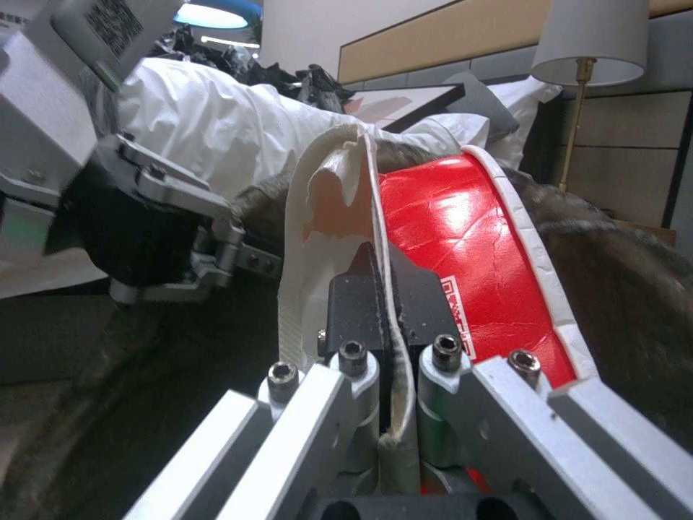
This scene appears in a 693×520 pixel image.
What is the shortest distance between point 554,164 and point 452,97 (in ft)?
1.407

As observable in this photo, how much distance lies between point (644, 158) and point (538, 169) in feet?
0.937

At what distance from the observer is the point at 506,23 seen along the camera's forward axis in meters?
1.524

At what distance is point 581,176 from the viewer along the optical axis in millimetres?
1160

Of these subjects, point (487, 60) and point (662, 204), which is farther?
point (487, 60)

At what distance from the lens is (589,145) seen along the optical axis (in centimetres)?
113.9

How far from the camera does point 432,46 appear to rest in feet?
6.291

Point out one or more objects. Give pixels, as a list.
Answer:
- wrapper [463, 237]

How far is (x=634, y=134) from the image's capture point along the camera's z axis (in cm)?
103.6

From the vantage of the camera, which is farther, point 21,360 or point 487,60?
point 487,60

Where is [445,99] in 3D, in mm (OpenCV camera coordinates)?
(300, -370, 1065)

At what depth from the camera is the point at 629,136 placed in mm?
1049

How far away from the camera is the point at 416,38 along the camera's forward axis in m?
2.027

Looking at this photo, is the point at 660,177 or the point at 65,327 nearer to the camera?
the point at 65,327

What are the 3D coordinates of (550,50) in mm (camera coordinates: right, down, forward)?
(618, -479, 1055)

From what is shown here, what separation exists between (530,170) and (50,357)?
53.99 inches

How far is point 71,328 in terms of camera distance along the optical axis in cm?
64.7

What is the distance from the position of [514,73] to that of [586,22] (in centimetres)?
50.1
